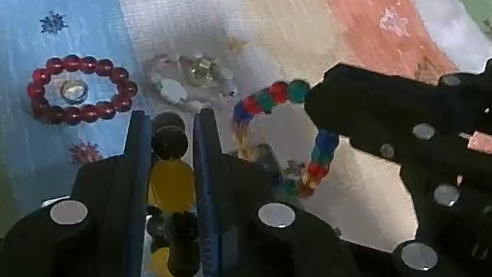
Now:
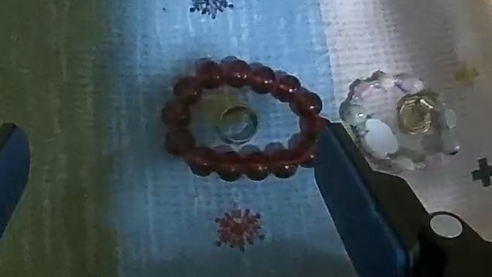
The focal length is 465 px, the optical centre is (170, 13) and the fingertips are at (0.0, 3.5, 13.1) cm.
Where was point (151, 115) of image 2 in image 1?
[22, 94]
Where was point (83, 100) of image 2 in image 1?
out of view
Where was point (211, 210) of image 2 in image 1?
[66, 142]
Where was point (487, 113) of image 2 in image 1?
[260, 67]
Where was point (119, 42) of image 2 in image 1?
out of view
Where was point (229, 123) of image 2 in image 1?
[70, 92]
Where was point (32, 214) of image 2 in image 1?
out of view
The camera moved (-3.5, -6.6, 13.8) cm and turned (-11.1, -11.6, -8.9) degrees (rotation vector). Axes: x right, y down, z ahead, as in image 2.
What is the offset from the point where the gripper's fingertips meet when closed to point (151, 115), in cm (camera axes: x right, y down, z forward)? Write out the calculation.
In image 1: (22, 94)
Lens distortion: small
With the camera's turn undone = (22, 94) rotated by (11.1, 11.6, 8.9) degrees = (118, -14)
Parallax in y = -14 - 115 = -129 px
Pixels from centre = -14 - 13 = -27 px
Depth = (focal length * move down - pixels from centre * move ahead) / parallax = (465 * (-6.6) - (-27) * 13.8) / (-129) = (-3069 - (-372.6)) / (-129) = -2696.4 / (-129) = 20.9 cm
Right of the camera = (x - centre x) * depth / focal length = (151 - 170) * 20.9 / 465 = -0.9 cm
Down from the camera = (y - centre y) * depth / focal length = (115 - 13) * 20.9 / 465 = 4.6 cm
Offset = (right, down, depth) - fingertips = (-0.9, 4.6, 20.9) - (0.0, 3.5, 13.1) = (-0.9, 1.1, 7.8) cm
Would the fingertips close on that exact spot? no
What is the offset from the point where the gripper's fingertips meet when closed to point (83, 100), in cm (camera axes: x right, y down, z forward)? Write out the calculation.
In image 1: out of view, so can't triangulate
Estimated depth: about 21.1 cm
Right of the camera: about -4.1 cm
Down from the camera: about 4.0 cm
Offset = (right, down, depth) - fingertips = (-4.1, 4.0, 21.1) - (0.0, 3.5, 13.1) = (-4.1, 0.5, 8.0) cm
Would the fingertips close on that exact spot? no
